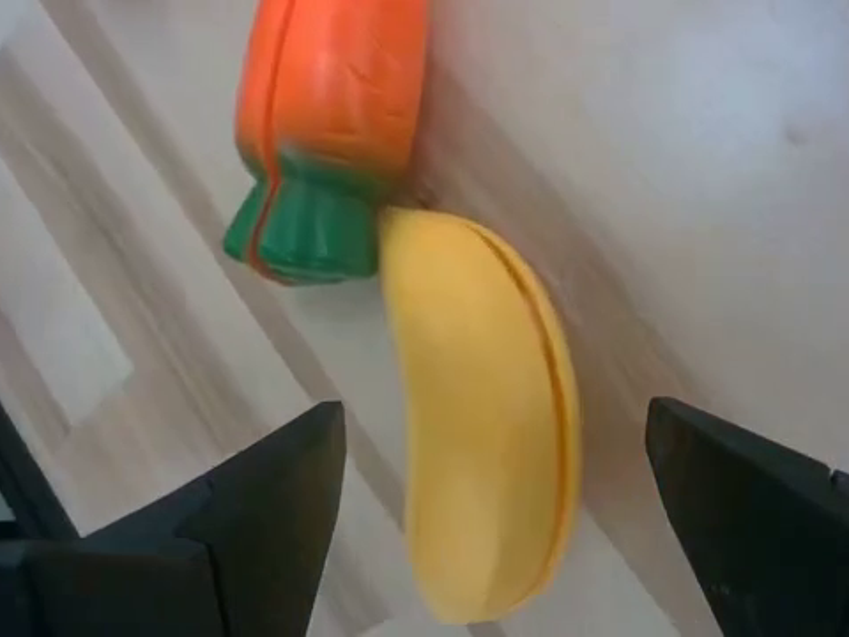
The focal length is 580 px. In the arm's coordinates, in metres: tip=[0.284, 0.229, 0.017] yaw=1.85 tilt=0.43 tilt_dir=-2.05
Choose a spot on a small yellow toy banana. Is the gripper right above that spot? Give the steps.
Small yellow toy banana: at (480, 425)
Where the gripper would land: (497, 419)
Error right in the picture ≈ -0.003 m
Error up in the picture ≈ -0.001 m
Picture right, in the arm's axes = (cos(yaw), sin(yaw)) = (cos(1.85), sin(1.85)) = (-0.276, 0.961)
Picture up, in the arm's axes = (-sin(yaw), cos(yaw)) = (-0.961, -0.276)
Move = error right × picture right + error up × picture up = -0.003 × (-0.276, 0.961) + (-0.001) × (-0.961, -0.276) = (0.002, -0.003) m
Goal = tip + move = (0.284, 0.229) + (0.002, -0.003) = (0.286, 0.226) m
Length of the move = √(0.002² + (-0.003)²) = 0.004 m
Lined up (within 0.02 m)? 0.004 < 0.02, so yes
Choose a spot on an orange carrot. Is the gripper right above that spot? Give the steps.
Orange carrot: at (331, 96)
Where the gripper would land: (497, 419)
Error right in the picture ≈ -0.032 m
Error up in the picture ≈ 0.062 m
Picture right, in the arm's axes = (cos(yaw), sin(yaw)) = (cos(1.85), sin(1.85)) = (-0.276, 0.961)
Picture up, in the arm's axes = (-sin(yaw), cos(yaw)) = (-0.961, -0.276)
Move = error right × picture right + error up × picture up = -0.032 × (-0.276, 0.961) + 0.062 × (-0.961, -0.276) = (-0.051, -0.048) m
Goal = tip + move = (0.284, 0.229) + (-0.051, -0.048) = (0.233, 0.181) m
Length of the move = √((-0.051)² + (-0.048)²) = 0.070 m
Lined up (within 0.02 m)? 0.070 ≥ 0.02, so no
